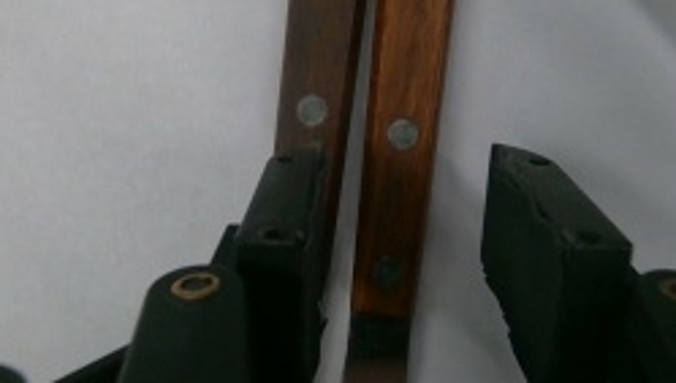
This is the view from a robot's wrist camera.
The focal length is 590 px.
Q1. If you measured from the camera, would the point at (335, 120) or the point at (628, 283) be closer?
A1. The point at (628, 283)

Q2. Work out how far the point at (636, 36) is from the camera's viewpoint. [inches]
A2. 4.7 inches

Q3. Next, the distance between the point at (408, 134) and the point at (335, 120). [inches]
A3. 0.5 inches

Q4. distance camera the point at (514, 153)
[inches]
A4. 3.7 inches

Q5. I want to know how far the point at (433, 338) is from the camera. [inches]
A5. 5.1 inches

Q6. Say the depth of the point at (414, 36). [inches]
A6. 3.8 inches

